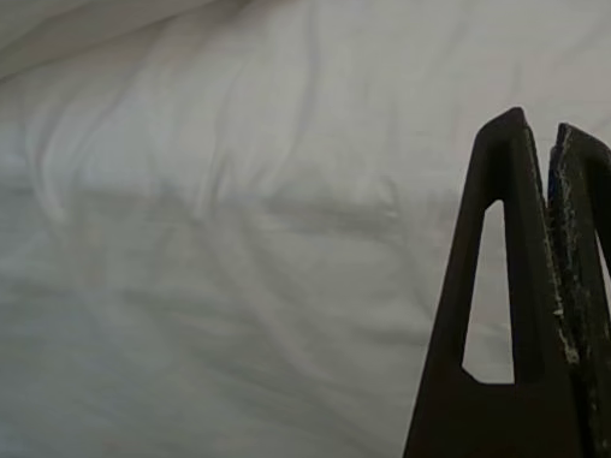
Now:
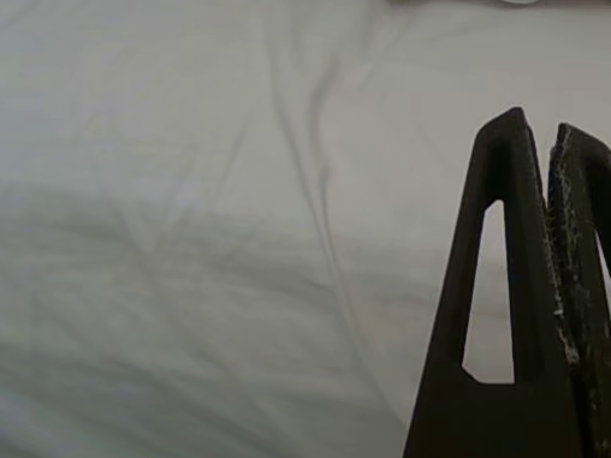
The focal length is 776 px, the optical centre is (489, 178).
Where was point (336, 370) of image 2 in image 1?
out of view
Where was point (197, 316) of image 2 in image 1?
out of view
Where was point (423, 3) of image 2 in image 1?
out of view
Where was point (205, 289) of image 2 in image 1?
out of view
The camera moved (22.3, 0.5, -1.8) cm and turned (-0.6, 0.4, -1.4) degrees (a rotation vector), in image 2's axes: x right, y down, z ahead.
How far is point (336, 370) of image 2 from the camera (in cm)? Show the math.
In image 1: out of view, so can't triangulate
Depth ≈ 28.3 cm
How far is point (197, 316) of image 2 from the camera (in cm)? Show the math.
In image 1: out of view, so can't triangulate
Depth ≈ 28.3 cm
